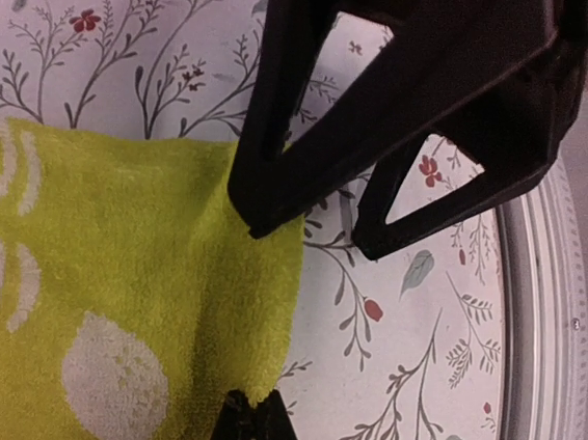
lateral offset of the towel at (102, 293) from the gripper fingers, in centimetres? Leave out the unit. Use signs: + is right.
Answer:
-4.2
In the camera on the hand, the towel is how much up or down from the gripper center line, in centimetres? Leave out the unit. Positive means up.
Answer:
3.0
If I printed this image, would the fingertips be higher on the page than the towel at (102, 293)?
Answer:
no
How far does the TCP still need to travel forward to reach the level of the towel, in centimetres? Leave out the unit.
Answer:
1.2
